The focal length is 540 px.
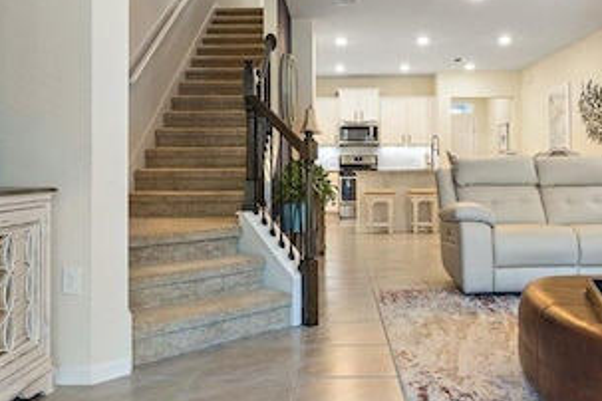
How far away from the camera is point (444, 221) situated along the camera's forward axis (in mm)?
4282

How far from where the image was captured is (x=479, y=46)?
7676 mm

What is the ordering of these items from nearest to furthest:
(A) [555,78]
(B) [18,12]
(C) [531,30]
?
1. (B) [18,12]
2. (C) [531,30]
3. (A) [555,78]

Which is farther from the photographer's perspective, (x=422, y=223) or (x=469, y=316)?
(x=422, y=223)

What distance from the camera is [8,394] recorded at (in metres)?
2.05

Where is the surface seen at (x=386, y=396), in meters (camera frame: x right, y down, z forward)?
(0.36, 0.81, 2.26)

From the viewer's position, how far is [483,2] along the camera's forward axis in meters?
5.61

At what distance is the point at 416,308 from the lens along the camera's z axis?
143 inches

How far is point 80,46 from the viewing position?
7.91 feet

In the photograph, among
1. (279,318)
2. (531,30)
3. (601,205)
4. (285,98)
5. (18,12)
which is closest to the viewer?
(18,12)

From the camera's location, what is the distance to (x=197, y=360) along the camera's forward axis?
275 cm

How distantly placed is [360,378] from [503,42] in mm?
6375

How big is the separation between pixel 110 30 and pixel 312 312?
1.93 metres

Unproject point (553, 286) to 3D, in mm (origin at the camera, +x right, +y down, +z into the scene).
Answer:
(1101, 371, 2298)

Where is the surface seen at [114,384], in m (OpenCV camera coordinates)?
(-0.81, 0.80, 2.48)

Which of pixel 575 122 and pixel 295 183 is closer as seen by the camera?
pixel 295 183

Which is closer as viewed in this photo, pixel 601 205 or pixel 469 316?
pixel 469 316

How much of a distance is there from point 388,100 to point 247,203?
7.07 metres

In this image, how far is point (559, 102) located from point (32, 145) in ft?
24.8

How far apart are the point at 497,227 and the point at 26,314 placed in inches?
125

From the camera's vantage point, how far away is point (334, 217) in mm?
10379

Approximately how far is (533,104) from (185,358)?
8.03 meters

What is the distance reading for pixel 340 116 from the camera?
10100 mm
